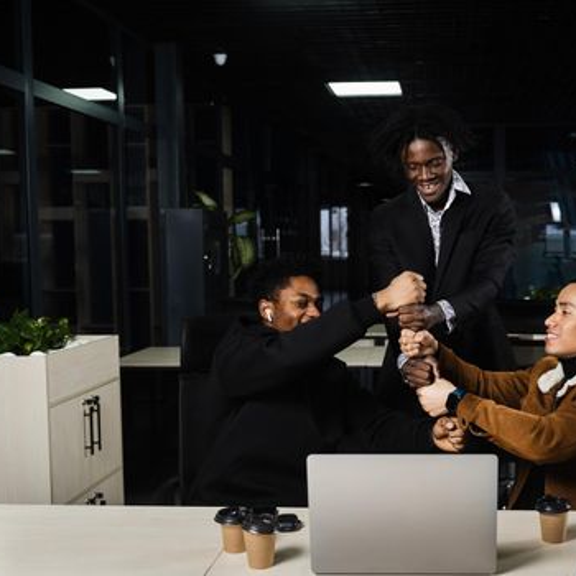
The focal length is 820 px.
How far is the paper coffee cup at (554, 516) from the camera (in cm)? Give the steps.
Edge pixels: (551, 495), (551, 544)
Actual size ≈ 8.8 cm
Size in pixels = 544 − 495 = 49 px
Distance from the camera = focal length × actual size / size in pixels = 820 × 8.8 / 49 = 147.3 cm
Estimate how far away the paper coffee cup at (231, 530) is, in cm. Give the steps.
Edge pixels: (229, 506), (230, 553)
Actual size ≈ 8.2 cm
Size in pixels = √((230 − 229)² + (553 − 506)²) = 47 px
Distance from the camera = focal length × actual size / size in pixels = 820 × 8.2 / 47 = 143.1 cm
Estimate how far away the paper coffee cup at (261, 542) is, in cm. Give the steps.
Edge pixels: (259, 515), (259, 569)
Actual size ≈ 9.0 cm
Size in pixels = 569 − 515 = 54 px
Distance from the camera = focal length × actual size / size in pixels = 820 × 9.0 / 54 = 136.7 cm
